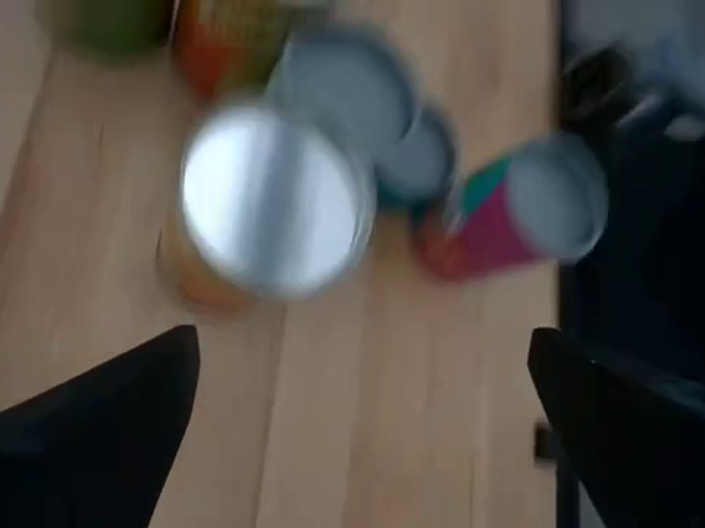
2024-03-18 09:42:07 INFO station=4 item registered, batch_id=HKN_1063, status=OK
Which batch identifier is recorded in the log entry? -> The recorded batch identifier is HKN_1063.
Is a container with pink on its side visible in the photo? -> Yes, it is.
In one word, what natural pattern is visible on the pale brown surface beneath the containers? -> Woodgrain
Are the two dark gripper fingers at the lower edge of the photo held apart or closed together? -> The gripper fingers are held apart.
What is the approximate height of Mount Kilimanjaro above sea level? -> Mount Kilimanjaro stands approximately 5,895 metres above sea level.
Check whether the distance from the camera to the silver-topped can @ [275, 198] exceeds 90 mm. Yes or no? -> Yes
